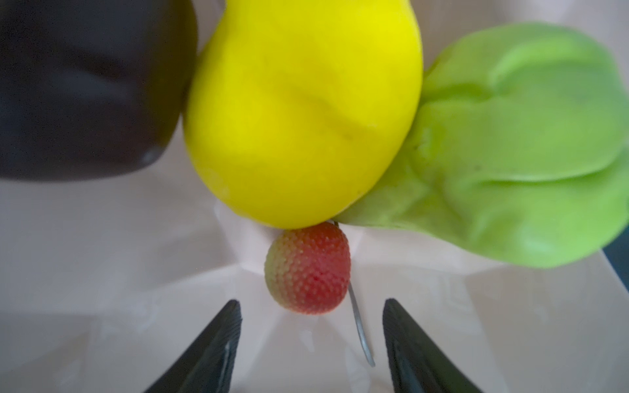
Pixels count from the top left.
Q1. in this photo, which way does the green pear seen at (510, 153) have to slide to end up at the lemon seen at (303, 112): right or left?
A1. left

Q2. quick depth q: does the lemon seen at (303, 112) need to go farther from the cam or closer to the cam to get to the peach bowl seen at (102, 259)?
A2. farther

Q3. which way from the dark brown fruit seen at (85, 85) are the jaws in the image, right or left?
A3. right

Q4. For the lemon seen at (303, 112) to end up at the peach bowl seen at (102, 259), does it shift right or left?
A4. left

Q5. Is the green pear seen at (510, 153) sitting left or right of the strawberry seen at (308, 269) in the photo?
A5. right

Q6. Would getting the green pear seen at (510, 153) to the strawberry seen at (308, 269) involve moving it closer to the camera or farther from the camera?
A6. farther

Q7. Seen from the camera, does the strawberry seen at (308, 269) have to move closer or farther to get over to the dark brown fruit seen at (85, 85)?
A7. closer

